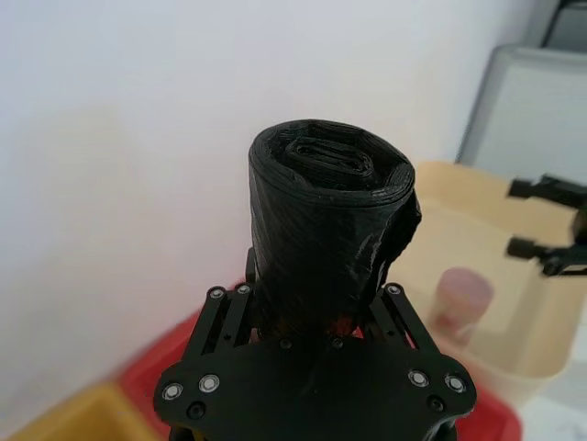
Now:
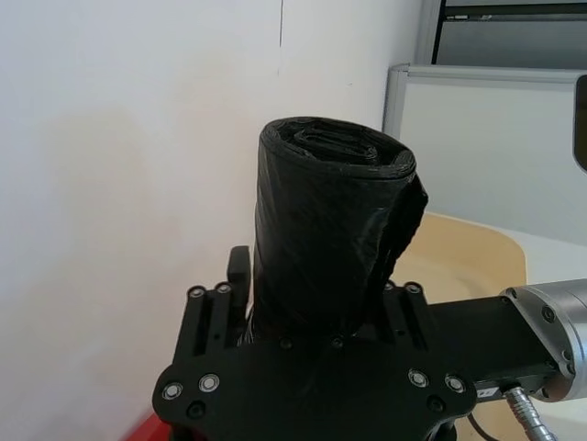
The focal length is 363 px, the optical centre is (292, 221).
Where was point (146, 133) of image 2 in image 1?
[312, 50]
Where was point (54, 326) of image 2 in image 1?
[234, 172]
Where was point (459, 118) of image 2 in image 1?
[559, 105]
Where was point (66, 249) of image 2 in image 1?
[253, 119]
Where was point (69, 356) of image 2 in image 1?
[235, 199]
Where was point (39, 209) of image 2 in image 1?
[249, 85]
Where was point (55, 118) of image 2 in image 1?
[272, 23]
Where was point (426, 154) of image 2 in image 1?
[515, 138]
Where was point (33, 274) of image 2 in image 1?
[235, 129]
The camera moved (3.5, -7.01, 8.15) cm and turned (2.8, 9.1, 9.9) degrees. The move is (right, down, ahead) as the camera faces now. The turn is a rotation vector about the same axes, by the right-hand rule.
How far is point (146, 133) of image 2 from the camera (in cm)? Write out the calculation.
Match in image 1: (312, 50)
Lens distortion: small
With the camera's turn undone = (312, 50) rotated by (-2.8, -9.1, -9.9) degrees = (227, 74)
Parallax in x = 227 − 146 = 81 px
Pixels from centre = 227 − 292 = -65 px
Depth = (focal length × move right − pixels from centre × move ahead) ÷ parallax = (363 × 3.5 − (-65) × 8.15) ÷ 81 = (1270.5 − (-529.75)) ÷ 81 = 1800.25 ÷ 81 = 22.2 cm
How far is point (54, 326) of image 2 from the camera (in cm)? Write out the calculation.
Match in image 1: (234, 172)
Lens distortion: small
With the camera's turn undone = (234, 172) rotated by (-2.8, -9.1, -9.9) degrees = (167, 204)
Parallax in y = 204 − 326 = -122 px
Pixels from centre = 204 − 221 = -17 px
Depth = (focal length × move down − pixels from centre × move ahead) ÷ parallax = (363 × (-7.01) − (-17) × 8.15) ÷ (-122) = (-2544.63 − (-138.55)) ÷ (-122) = -2406.08 ÷ (-122) = 19.7 cm
